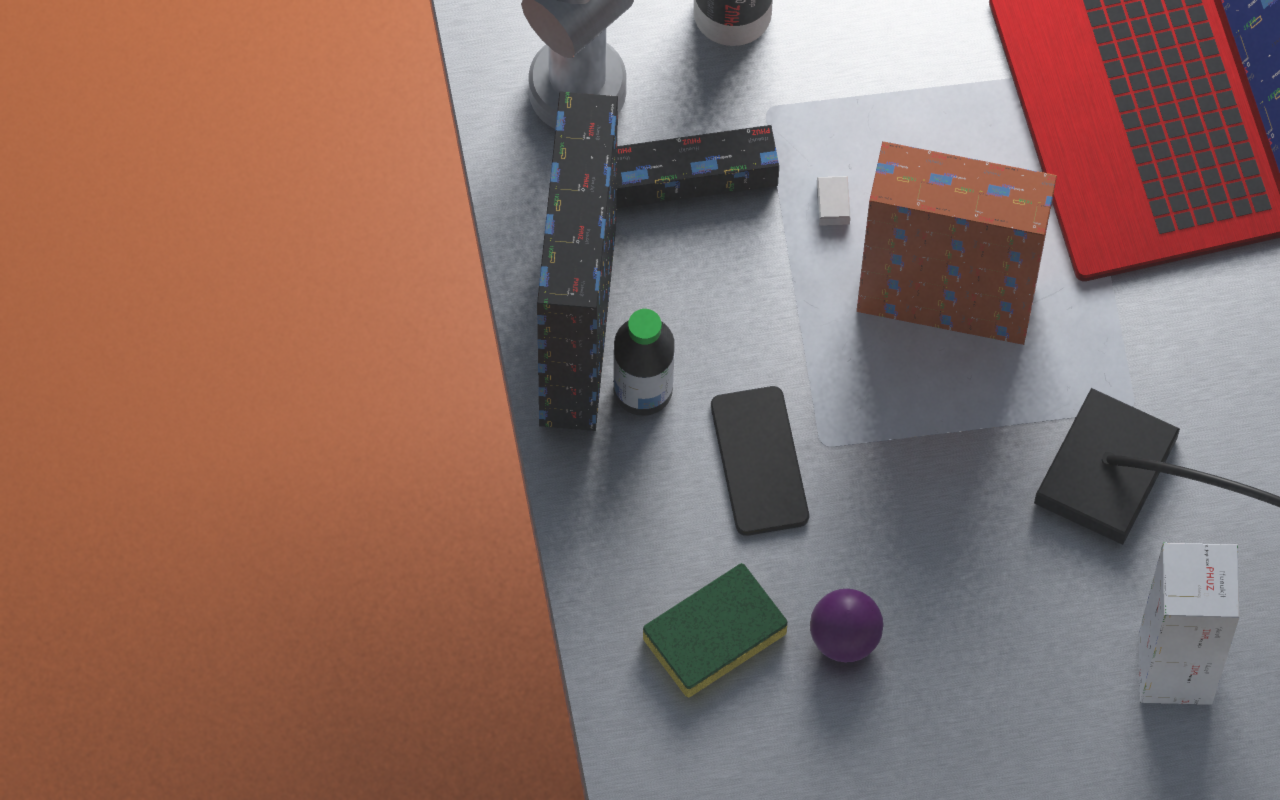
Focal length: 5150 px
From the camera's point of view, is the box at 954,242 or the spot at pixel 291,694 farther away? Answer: In terms of distance to the camera, between the spot at pixel 291,694 and the box at 954,242 the larger belongs to the spot at pixel 291,694.
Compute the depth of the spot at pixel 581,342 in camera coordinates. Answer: The z-distance from the camera to the spot at pixel 581,342 is 4.6 m.
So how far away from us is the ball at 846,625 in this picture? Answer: The distance between the lens and the ball at 846,625 is 4.6 m.
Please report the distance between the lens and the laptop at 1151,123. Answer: The camera is separated from the laptop at 1151,123 by 4.9 m.
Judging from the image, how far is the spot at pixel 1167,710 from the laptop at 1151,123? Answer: The direct distance between the spot at pixel 1167,710 and the laptop at 1151,123 works out to 0.6 m.
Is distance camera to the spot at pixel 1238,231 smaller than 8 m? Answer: yes
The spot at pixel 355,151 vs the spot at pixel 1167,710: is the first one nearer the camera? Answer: no
